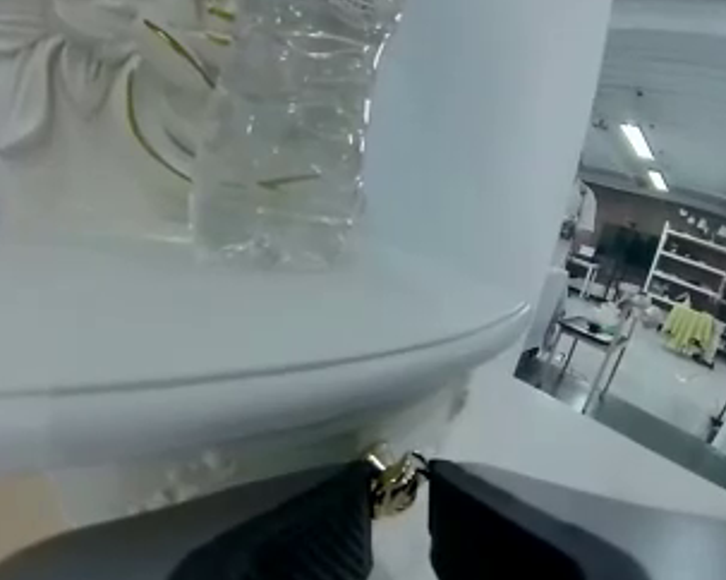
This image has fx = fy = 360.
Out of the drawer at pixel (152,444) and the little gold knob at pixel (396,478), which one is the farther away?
little gold knob

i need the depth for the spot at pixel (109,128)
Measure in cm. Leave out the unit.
13.0

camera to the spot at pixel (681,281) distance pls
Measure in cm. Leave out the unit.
317.1

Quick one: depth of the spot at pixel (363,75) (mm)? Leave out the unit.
117

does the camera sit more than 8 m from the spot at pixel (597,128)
no

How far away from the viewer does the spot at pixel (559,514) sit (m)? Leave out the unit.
0.063

